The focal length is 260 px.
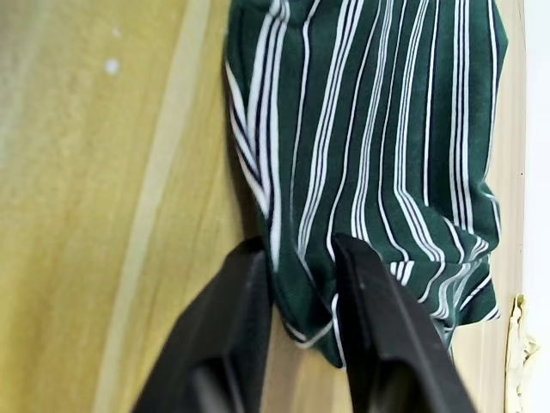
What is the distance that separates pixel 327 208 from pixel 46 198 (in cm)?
9.4

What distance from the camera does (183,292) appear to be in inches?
3.26

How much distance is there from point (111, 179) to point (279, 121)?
2.22 inches

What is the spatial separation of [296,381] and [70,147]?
117 mm

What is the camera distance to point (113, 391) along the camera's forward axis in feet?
0.250

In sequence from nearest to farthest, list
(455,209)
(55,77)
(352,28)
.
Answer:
1. (55,77)
2. (352,28)
3. (455,209)

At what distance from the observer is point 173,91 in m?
0.081

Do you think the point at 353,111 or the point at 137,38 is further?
the point at 353,111

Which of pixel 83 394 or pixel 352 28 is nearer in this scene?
pixel 83 394

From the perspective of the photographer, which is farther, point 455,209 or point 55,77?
point 455,209

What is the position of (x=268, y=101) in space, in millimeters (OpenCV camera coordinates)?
(-4, -41, 90)

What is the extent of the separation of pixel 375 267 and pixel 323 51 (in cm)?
8.9

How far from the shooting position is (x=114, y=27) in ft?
0.243

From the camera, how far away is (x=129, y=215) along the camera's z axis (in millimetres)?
75

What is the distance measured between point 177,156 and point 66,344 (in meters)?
0.060

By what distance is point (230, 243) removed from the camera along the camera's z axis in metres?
0.091

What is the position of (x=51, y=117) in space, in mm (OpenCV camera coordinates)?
(-59, -26, 67)

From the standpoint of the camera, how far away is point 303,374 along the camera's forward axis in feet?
0.379

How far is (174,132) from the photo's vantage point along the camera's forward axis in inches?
3.19

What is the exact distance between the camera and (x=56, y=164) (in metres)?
0.067

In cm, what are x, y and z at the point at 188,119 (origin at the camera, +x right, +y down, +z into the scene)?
(-2.9, -3.2, 8.3)

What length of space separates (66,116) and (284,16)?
7.5cm

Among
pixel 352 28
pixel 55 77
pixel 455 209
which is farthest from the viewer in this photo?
pixel 455 209
